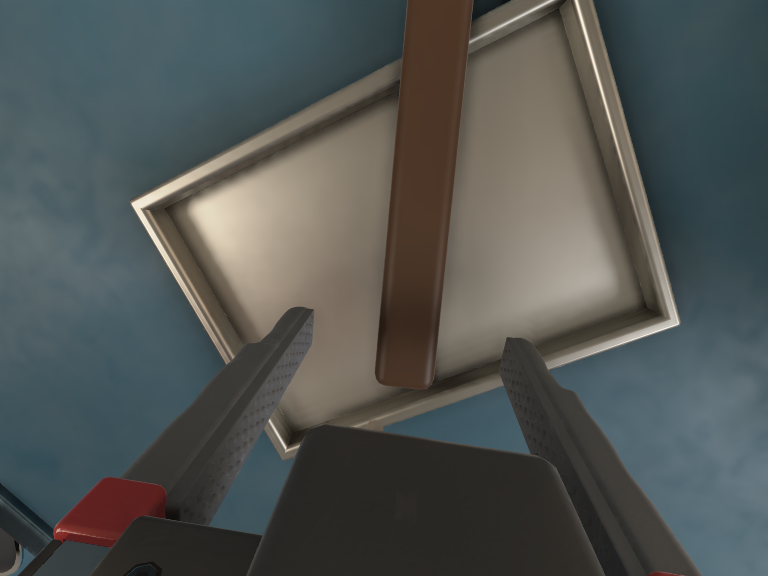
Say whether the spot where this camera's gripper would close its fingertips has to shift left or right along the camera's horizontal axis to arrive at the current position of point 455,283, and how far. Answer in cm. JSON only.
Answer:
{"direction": "right", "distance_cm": 2.8}

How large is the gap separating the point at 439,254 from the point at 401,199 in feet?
0.089

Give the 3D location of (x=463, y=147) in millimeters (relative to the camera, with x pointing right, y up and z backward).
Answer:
(38, 67, -187)

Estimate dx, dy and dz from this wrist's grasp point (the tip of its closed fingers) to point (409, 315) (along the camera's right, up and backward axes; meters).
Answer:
(0.001, 0.011, 0.005)

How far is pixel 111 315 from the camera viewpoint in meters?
0.237

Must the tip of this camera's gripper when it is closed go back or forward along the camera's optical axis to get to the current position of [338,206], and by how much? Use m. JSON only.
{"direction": "forward", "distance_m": 0.032}

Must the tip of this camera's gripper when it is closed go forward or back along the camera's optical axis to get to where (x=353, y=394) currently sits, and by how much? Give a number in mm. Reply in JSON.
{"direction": "forward", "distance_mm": 62}

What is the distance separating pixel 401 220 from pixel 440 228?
0.016 meters

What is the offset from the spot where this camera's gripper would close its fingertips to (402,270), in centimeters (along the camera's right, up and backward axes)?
(-0.2, 3.0, 0.7)

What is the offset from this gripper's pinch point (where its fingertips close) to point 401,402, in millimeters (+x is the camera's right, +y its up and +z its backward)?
(0, -41, -49)

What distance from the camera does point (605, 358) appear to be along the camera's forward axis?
0.222 metres

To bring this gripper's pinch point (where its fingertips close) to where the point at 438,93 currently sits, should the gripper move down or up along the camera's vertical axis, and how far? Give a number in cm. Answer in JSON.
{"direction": "up", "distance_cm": 9.8}

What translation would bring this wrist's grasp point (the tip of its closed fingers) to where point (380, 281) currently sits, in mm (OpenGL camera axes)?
(-12, 26, -41)

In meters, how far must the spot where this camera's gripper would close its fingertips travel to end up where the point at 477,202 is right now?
0.079

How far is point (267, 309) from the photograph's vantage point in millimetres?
218

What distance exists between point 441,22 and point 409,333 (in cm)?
12.2

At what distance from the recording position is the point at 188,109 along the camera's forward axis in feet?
0.658

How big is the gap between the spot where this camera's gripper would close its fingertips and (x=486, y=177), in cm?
8.9

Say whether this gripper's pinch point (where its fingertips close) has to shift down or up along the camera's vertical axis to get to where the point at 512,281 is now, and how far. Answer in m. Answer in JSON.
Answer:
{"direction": "up", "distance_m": 0.026}

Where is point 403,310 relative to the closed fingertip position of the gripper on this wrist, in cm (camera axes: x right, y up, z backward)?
(-0.2, 1.3, 0.5)
